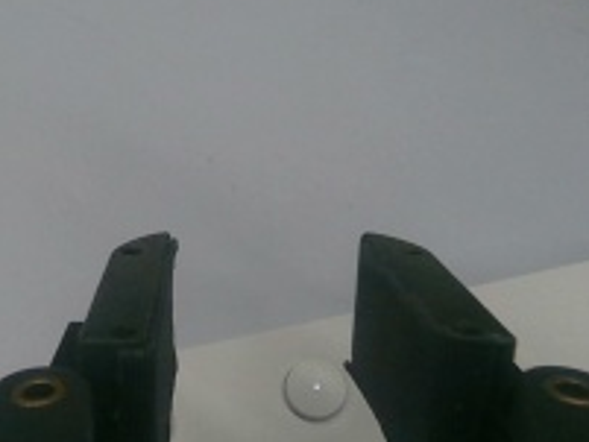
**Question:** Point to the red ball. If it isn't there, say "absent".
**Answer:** absent

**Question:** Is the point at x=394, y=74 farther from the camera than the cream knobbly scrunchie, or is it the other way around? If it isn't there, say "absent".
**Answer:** absent

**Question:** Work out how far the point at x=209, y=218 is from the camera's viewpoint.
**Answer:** around 207 millimeters

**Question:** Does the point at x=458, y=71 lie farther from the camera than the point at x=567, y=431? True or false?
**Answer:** true

